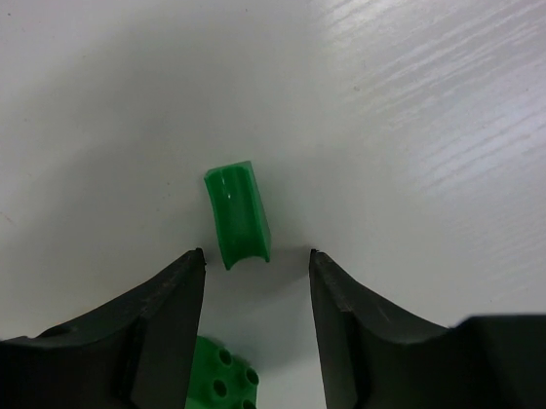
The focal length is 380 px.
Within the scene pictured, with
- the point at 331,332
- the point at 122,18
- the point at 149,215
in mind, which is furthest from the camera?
the point at 149,215

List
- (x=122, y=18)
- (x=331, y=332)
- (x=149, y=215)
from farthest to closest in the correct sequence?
(x=149, y=215), (x=122, y=18), (x=331, y=332)

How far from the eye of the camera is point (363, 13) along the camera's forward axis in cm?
11.5

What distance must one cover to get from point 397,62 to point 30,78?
0.119m

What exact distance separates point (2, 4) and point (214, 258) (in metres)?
0.107

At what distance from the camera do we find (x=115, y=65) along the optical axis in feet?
0.402

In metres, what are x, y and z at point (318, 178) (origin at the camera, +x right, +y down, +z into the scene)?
(0.016, -0.009, 0.137)

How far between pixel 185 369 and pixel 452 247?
4.21 inches

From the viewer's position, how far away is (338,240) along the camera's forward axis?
14.7 centimetres

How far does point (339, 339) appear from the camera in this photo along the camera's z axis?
0.084 m

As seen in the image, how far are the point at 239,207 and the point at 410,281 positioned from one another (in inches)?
3.03

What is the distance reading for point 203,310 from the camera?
0.162 meters

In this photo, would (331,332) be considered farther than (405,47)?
No

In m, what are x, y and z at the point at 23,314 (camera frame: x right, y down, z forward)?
(-0.109, 0.048, 0.165)

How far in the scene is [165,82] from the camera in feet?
0.408

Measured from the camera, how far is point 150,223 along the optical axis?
0.145 meters

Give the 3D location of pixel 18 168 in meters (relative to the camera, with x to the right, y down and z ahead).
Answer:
(-0.092, -0.013, 0.137)

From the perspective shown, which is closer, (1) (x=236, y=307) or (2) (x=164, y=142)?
(2) (x=164, y=142)

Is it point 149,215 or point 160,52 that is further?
point 149,215

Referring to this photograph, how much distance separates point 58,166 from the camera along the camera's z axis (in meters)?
0.137

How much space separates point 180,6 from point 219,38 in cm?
1.4

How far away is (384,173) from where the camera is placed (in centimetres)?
13.6
